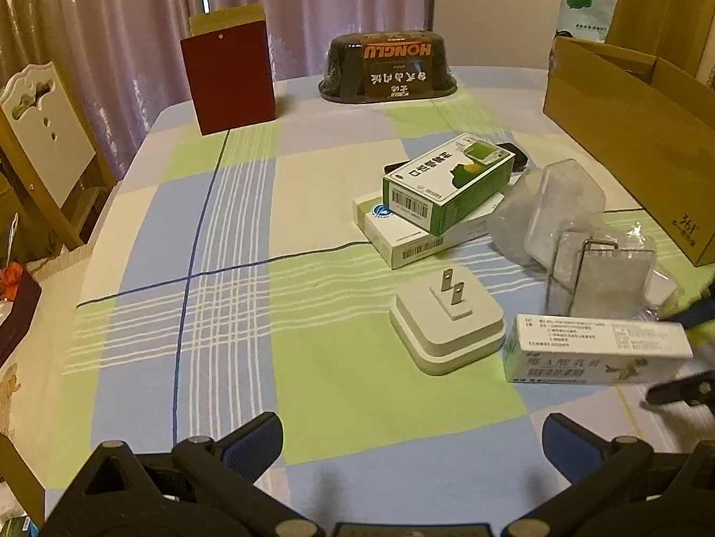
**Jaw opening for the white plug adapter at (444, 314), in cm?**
6.3cm

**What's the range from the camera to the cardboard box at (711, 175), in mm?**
271mm

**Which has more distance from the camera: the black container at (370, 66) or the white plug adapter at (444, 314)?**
the black container

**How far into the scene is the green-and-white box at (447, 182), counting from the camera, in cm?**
28.7cm

